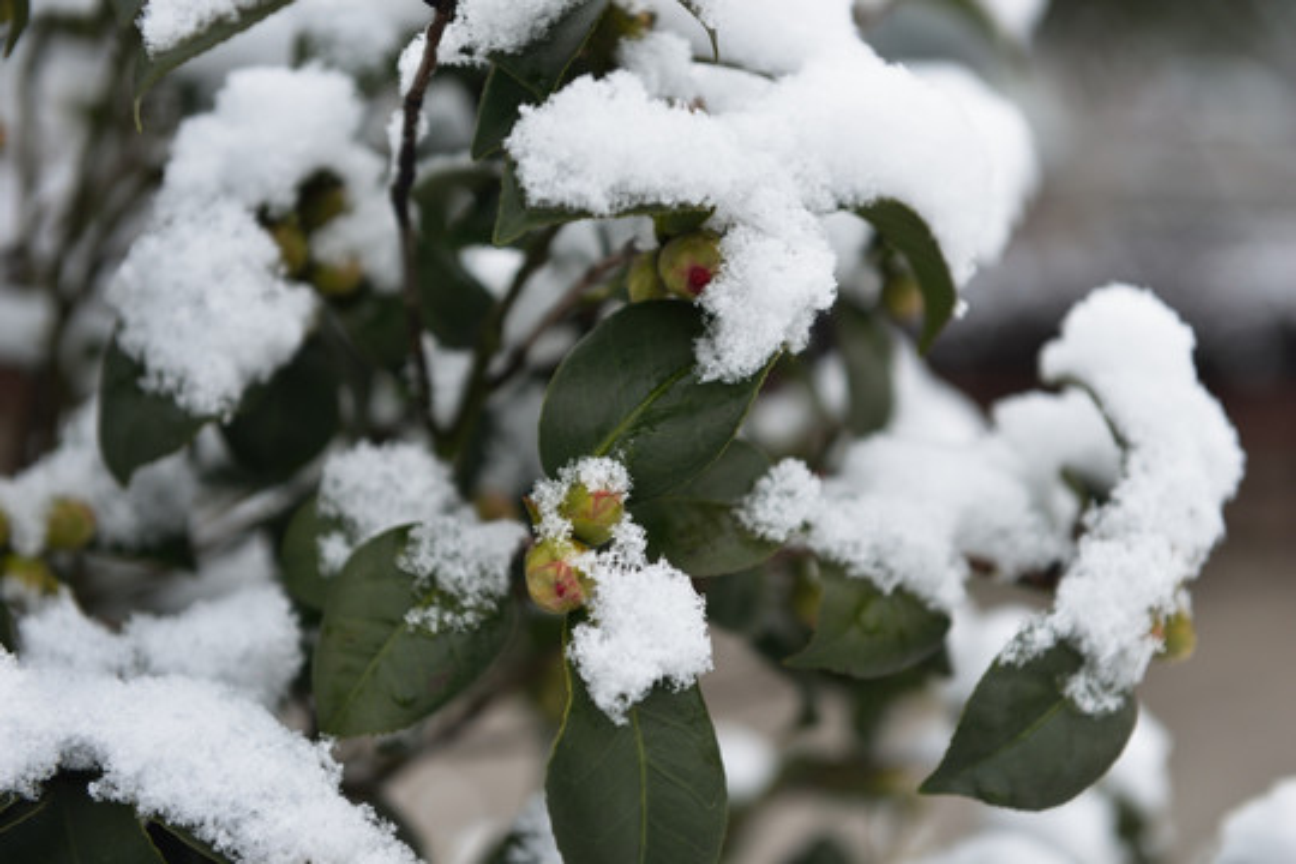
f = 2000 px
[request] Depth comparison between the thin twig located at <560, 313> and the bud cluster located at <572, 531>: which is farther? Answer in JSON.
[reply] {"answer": "thin twig"}
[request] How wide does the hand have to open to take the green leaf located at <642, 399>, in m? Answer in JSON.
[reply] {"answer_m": 0.052}
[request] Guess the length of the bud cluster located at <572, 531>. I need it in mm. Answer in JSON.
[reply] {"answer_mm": 43}
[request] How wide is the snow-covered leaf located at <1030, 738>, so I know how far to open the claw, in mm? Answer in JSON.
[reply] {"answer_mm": 44}
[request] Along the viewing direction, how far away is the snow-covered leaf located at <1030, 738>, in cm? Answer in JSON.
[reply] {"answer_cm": 57.3}
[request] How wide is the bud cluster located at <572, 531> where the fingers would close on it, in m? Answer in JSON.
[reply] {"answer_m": 0.024}
